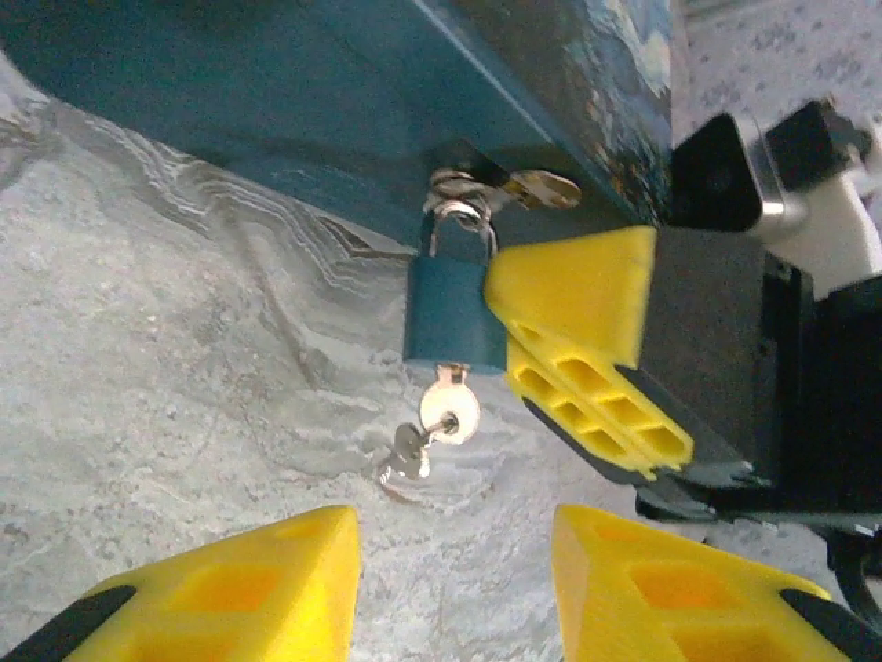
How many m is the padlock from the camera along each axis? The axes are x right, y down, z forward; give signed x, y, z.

(0.001, -0.001, 0.121)

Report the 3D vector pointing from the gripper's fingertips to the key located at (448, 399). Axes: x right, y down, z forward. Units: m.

(-0.001, -0.020, 0.030)

